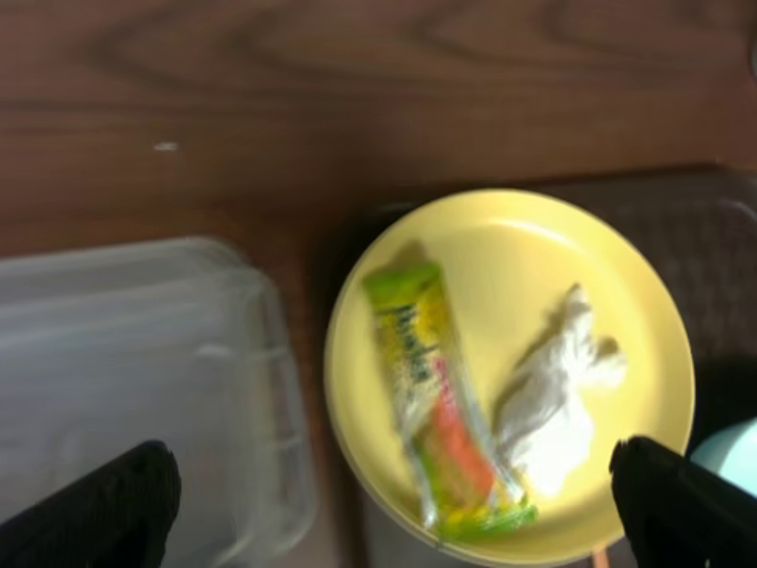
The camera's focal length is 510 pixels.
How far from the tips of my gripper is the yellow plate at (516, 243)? 21.4 centimeters
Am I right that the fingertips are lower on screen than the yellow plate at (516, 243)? yes
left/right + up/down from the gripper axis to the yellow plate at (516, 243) 7.1 centimeters to the right; 3.4 centimeters down
